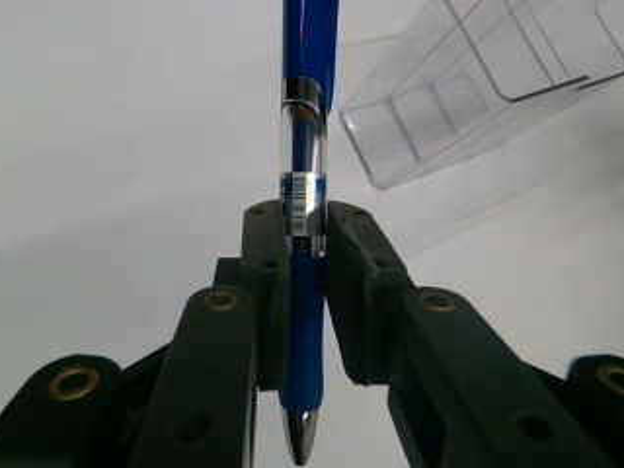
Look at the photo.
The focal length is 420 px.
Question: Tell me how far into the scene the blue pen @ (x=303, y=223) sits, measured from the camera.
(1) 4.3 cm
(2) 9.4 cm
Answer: (2)

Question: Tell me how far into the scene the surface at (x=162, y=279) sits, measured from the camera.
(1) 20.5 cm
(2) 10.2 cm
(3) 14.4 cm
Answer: (1)

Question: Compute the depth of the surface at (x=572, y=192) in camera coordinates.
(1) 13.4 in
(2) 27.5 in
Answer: (1)

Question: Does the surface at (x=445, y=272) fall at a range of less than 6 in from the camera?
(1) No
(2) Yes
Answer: (1)

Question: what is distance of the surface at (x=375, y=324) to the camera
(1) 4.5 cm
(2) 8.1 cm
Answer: (2)

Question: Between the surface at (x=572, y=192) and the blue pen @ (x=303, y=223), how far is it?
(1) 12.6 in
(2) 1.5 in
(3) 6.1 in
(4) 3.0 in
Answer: (1)

